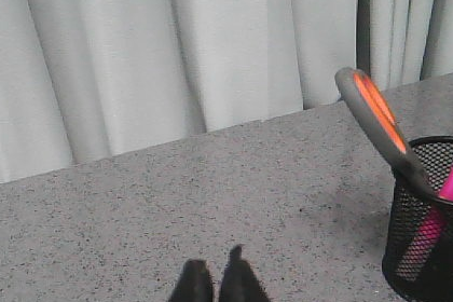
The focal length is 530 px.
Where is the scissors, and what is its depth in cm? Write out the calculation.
Pixel: (360, 93)
Edges: (344, 68), (421, 189)
Size in pixels = sqrt((421 - 344)^2 + (189 - 68)^2) = 143 px
Actual size ≈ 9.2 cm
Depth = focal length * actual size / size in pixels = 530 * 9.2 / 143 = 34.1 cm
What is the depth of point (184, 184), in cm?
52.5
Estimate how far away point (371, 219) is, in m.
0.47
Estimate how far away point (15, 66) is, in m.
0.49
